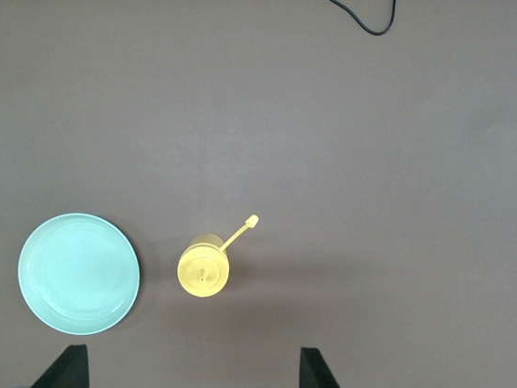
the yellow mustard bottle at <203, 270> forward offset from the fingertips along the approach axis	26 cm
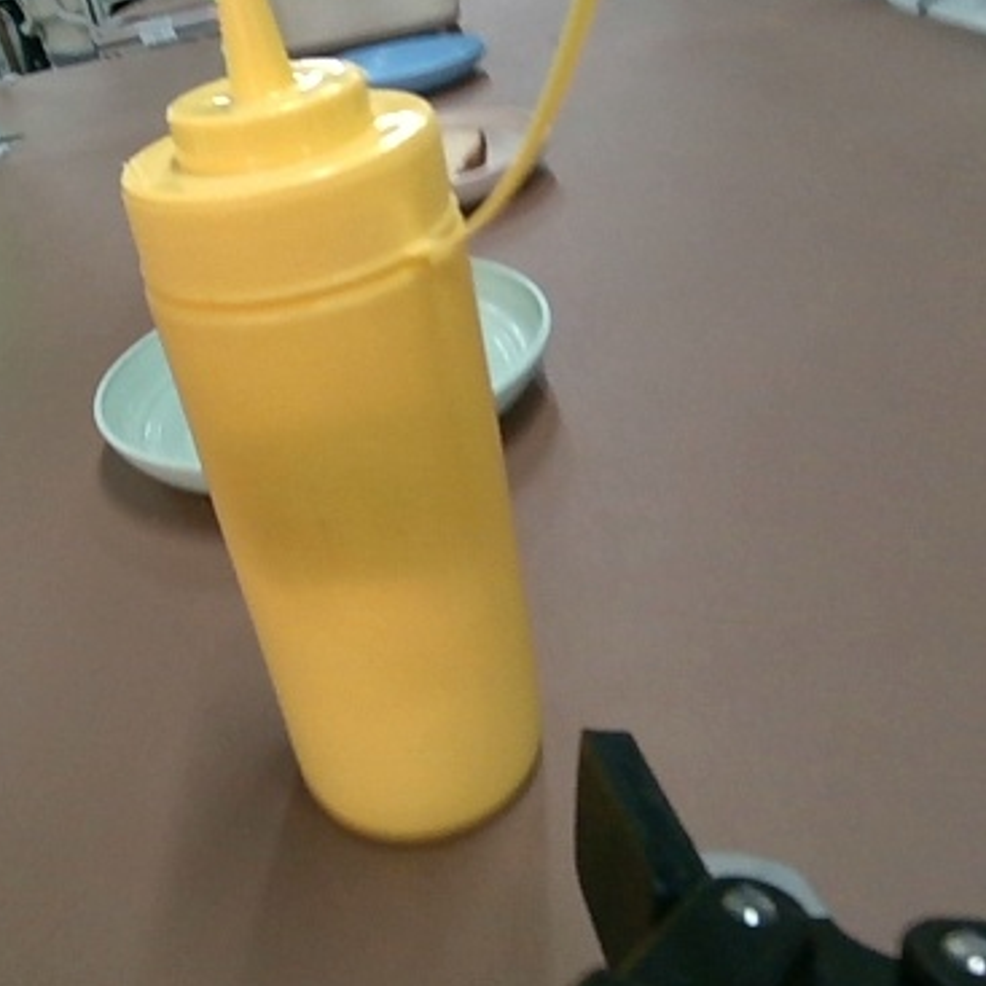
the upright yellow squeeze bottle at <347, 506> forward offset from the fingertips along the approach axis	4 cm
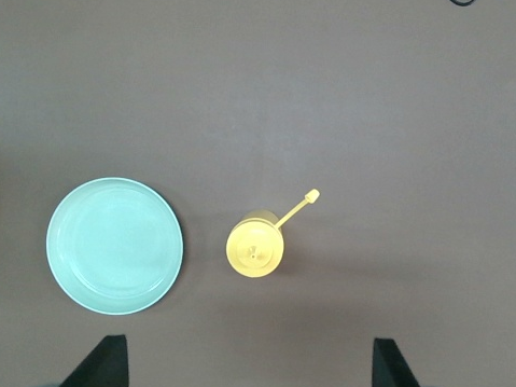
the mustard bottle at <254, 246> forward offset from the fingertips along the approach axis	28 cm
